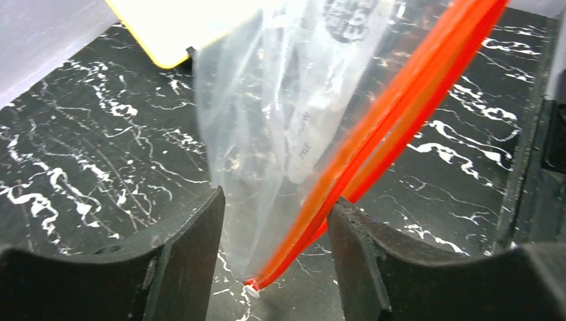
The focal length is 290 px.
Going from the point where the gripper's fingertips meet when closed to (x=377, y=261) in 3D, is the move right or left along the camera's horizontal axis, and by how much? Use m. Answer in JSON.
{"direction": "right", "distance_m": 0.028}

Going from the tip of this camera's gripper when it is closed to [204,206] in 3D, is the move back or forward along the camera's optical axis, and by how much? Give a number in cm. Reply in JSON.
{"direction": "back", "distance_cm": 2.9}

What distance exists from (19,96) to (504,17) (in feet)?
2.790

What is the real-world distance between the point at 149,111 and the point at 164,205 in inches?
6.41

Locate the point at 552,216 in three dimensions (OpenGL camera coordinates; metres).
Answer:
(0.323, -0.062, -0.335)

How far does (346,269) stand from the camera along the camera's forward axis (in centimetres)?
11.1

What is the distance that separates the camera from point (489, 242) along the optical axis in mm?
323

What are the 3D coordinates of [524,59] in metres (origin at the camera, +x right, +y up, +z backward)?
(0.401, 0.168, -0.463)

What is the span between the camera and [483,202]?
34.7 cm

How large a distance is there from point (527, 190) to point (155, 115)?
51.2 cm

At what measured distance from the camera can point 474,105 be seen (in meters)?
0.421

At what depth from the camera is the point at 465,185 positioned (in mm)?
359

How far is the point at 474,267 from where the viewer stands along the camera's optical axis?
0.041 meters

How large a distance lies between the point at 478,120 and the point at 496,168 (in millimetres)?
78

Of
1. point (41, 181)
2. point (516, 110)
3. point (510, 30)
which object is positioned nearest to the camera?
point (41, 181)

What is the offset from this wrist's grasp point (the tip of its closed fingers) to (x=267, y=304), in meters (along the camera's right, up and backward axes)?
(-0.008, -0.129, -0.151)

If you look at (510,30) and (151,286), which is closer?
(151,286)

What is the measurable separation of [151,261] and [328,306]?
0.272 metres

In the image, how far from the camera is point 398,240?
0.085 m

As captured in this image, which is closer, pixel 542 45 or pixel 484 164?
pixel 484 164

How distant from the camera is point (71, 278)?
0.046 meters

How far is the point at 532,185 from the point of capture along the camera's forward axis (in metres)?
0.355

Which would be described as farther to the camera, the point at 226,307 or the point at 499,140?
the point at 499,140

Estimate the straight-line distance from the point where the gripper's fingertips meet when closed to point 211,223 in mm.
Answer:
36

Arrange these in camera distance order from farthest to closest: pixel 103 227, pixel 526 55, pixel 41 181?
pixel 526 55 → pixel 41 181 → pixel 103 227

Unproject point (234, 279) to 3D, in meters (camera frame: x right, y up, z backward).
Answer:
(-0.047, -0.127, -0.313)

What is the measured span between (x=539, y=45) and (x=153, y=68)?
651 millimetres
